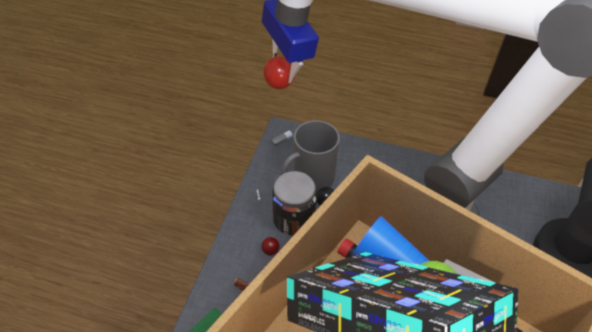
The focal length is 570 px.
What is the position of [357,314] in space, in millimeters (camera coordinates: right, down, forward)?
(69, 168, 647)

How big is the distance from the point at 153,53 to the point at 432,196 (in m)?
2.053

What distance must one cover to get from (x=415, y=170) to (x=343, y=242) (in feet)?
0.861

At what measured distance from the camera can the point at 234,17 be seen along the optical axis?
2.837 metres

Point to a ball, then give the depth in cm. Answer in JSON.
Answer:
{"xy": [270, 246], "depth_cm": 98.5}

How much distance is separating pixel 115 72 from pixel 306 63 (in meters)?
0.866

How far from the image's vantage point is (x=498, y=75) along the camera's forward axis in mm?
2403

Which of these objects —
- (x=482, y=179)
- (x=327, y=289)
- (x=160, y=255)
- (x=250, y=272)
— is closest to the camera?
(x=327, y=289)

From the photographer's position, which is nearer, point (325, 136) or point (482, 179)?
point (482, 179)

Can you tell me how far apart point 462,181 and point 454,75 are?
1809 mm

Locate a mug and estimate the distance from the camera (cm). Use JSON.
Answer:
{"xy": [315, 142], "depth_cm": 110.5}

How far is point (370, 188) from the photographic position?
97.0 centimetres

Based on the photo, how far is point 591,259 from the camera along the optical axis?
960mm

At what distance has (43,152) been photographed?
2.253 meters

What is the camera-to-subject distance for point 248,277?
979mm

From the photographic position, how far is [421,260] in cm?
85.3

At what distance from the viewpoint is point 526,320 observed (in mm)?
933

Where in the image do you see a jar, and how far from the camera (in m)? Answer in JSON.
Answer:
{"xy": [293, 201], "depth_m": 0.960}

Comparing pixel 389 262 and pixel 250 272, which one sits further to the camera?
pixel 250 272

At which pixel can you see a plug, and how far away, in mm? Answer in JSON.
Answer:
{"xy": [281, 138], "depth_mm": 1168}

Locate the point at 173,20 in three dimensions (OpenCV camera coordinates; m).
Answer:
(-0.607, -0.722, 2.814)
